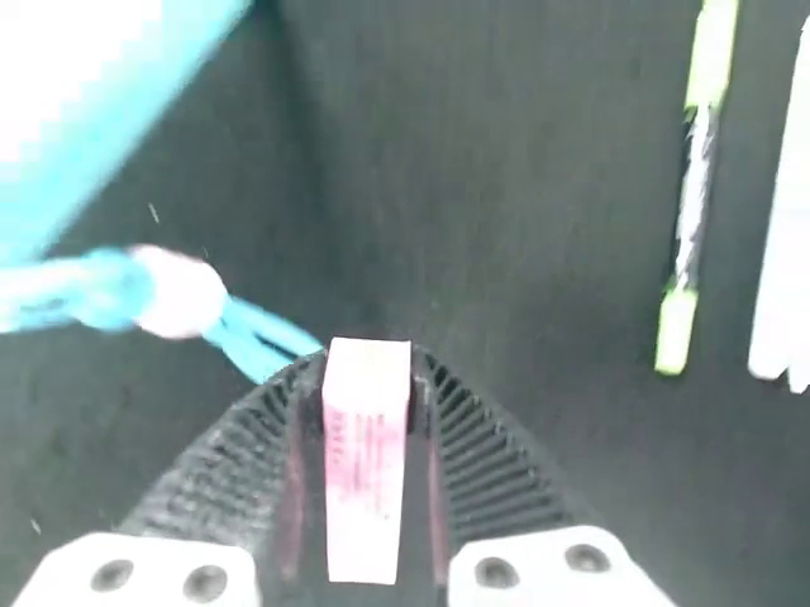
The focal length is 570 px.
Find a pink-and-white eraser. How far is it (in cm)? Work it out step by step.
Position in the image: (367, 445)
Endpoints: (324, 459), (403, 463)
Size in the image = √((403 − 324)² + (463 − 459)²) = 79 px
Real size ≈ 1.7 cm
Distance = focal length × real size ÷ size in the image = 570 × 1.7 ÷ 79 = 12.3 cm
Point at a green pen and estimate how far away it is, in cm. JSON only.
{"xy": [691, 215], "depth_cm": 21.7}
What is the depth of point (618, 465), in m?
0.21
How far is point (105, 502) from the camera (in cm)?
21.1
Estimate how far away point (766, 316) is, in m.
0.21
